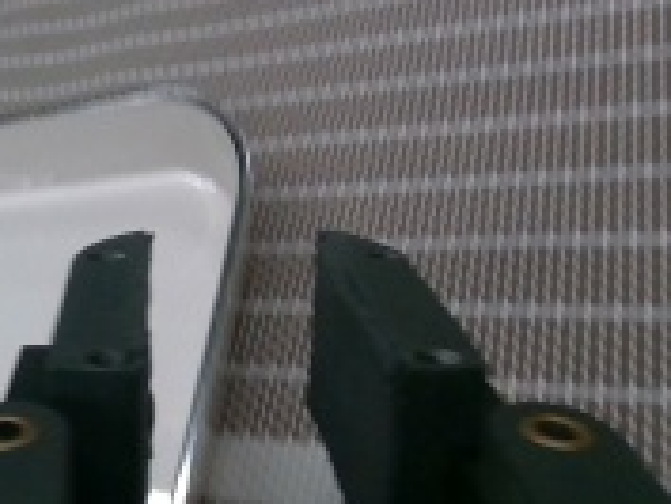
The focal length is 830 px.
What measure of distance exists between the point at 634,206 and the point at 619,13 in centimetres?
4.3

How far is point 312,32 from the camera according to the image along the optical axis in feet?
0.620

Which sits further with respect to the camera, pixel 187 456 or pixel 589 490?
pixel 187 456

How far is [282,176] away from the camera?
0.554 feet

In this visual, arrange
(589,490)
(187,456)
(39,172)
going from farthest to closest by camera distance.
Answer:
1. (39,172)
2. (187,456)
3. (589,490)

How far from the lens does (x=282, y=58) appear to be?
188mm

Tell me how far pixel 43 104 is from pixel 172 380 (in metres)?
0.100

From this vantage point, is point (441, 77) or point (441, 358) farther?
point (441, 77)

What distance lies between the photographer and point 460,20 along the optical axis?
6.92 inches

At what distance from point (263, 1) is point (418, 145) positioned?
2.57 inches

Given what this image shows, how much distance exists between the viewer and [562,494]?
67 mm

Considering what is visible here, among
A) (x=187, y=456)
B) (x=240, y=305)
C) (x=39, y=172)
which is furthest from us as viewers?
(x=39, y=172)

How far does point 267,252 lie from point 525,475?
0.318 feet

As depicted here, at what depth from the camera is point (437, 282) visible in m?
0.145

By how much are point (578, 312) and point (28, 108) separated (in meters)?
0.149

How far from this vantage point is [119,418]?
0.075 metres

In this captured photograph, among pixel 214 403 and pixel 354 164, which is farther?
pixel 354 164

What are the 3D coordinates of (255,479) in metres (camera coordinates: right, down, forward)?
(-0.013, 0.037, 0.135)

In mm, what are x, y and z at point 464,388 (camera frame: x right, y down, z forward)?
(11, 12, 77)

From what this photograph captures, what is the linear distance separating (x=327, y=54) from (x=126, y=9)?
70 millimetres

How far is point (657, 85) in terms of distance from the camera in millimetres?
152

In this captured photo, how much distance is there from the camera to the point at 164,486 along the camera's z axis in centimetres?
14.0

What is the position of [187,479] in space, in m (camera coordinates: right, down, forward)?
(-0.024, 0.036, 0.130)
